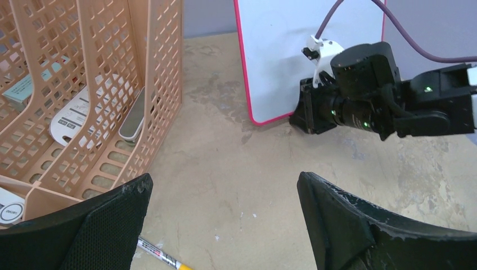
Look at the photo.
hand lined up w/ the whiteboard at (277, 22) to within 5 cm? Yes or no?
no

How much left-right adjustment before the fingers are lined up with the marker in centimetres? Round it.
left 12 cm

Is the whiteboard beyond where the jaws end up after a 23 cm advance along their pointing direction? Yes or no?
yes

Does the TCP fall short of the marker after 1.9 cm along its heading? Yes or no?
yes

